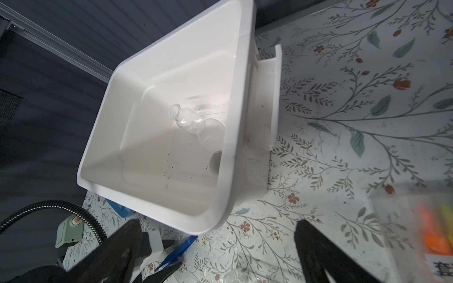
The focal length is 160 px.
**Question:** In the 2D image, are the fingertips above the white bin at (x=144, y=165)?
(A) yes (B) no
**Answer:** (B) no

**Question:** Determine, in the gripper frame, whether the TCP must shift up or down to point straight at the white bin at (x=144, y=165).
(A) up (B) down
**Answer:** (B) down

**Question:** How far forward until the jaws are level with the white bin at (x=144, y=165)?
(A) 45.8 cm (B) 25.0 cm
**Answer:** (B) 25.0 cm

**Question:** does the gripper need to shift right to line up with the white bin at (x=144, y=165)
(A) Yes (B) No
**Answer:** (B) No

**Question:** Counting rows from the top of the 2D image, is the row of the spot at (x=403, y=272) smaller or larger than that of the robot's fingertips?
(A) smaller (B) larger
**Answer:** (B) larger

